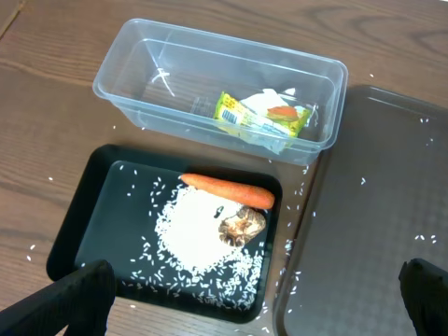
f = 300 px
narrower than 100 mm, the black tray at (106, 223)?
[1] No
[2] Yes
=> 1
